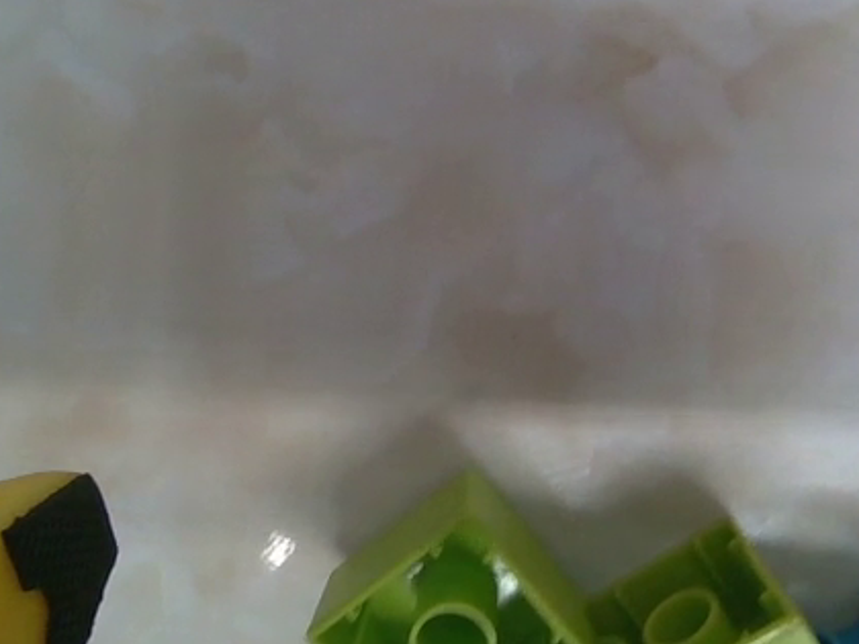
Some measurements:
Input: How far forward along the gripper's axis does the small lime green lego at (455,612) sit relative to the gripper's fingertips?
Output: 0.017 m
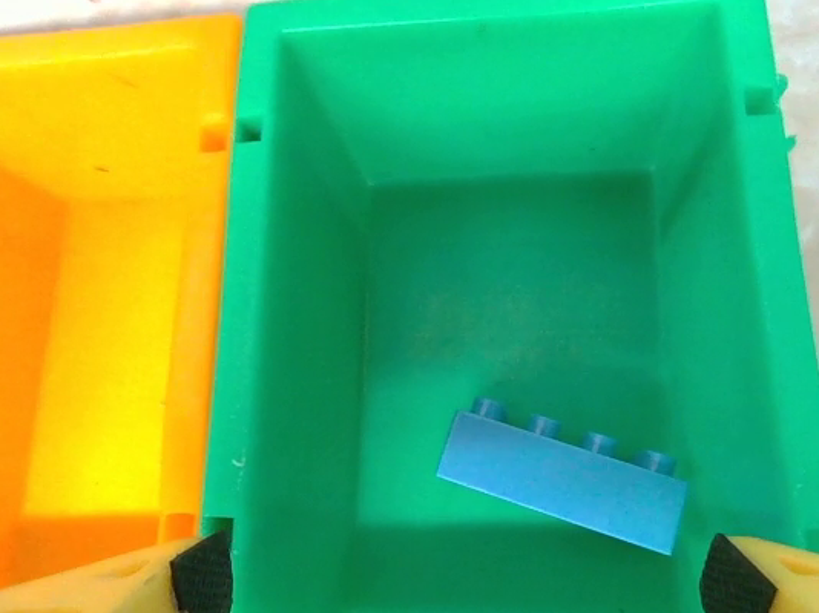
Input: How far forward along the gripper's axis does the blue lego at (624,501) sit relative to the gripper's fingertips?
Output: 0.051 m
